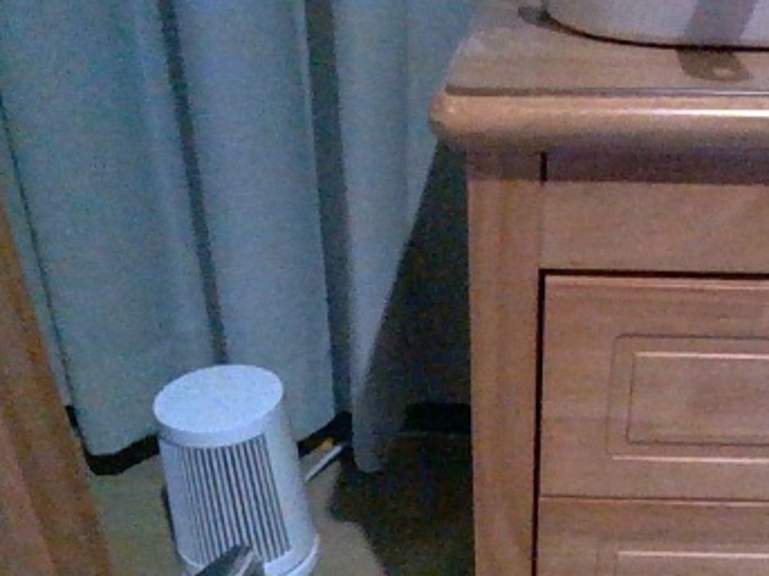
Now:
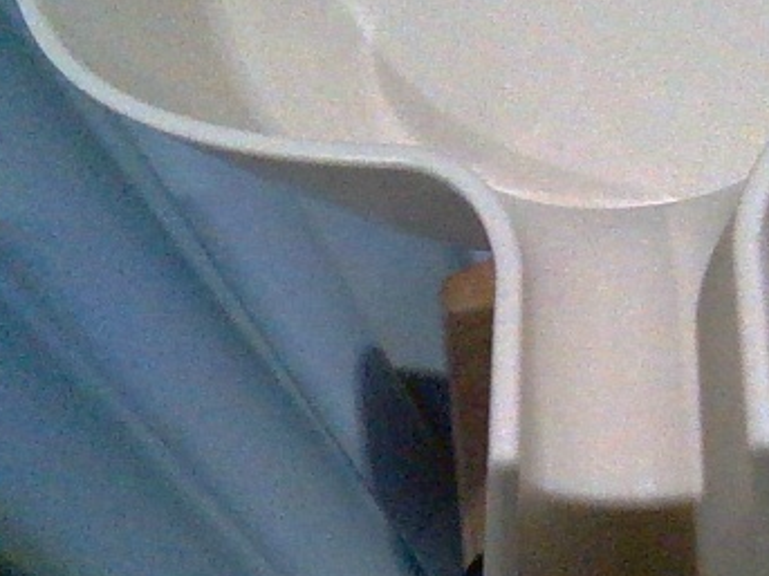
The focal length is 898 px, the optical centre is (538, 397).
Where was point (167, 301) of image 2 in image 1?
[245, 25]
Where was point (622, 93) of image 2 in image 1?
out of view
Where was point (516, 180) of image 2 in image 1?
out of view
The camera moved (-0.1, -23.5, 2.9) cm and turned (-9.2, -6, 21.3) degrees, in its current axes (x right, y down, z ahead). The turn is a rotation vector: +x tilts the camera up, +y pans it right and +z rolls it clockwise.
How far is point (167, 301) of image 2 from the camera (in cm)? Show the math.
In image 1: (245, 25)
Lens distortion: small
Without the rotation = (245, 25) rotated by (9.2, 6, -21.3) degrees = (183, -12)
Shift in y = -12 − 301 = -313 px
Pixels from centre = -12 − 397 = -409 px
Depth = (focal length × move down − pixels from centre × move ahead) / shift = (898 × (-23.5) − (-409) × 2.9) / (-313) = (-21103 − (-1186.1)) / (-313) = -19916.9 / (-313) = 63.6 cm
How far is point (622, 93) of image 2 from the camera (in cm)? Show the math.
In image 1: out of view, so can't triangulate
Depth ≈ 17.4 cm
